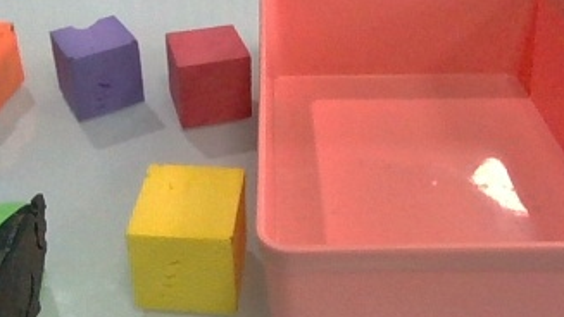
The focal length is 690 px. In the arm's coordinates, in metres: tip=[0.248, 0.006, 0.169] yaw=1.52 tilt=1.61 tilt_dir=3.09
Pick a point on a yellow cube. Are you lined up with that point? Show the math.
Yellow cube: pixel (188, 235)
Where the gripper would land if lowered straight down: below the picture
Gap right in the picture ≈ -0.046 m
Gap up in the picture ≈ 0.210 m
Picture right, in the arm's axes = (cos(yaw), sin(yaw)) = (cos(1.52), sin(1.52)) = (0.051, 0.999)
Picture up, in the arm's axes = (-sin(yaw), cos(yaw)) = (-0.999, 0.051)
Move = gap right × picture right + gap up × picture up = -0.046 × (0.051, 0.999) + 0.210 × (-0.999, 0.051) = (-0.212, -0.035) m
Target = tip + move = (0.248, 0.006) + (-0.212, -0.035) = (0.036, -0.029) m
Distance to move = √((-0.212)² + (-0.035)²) = 0.215 m
Lined up (within 0.02 m)? 0.215 ≥ 0.02, so no
